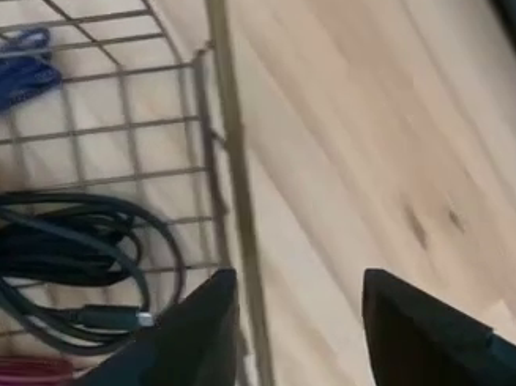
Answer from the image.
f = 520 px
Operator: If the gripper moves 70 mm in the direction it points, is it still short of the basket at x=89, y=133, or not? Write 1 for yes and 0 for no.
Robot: 1
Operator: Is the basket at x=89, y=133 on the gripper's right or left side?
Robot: Left.
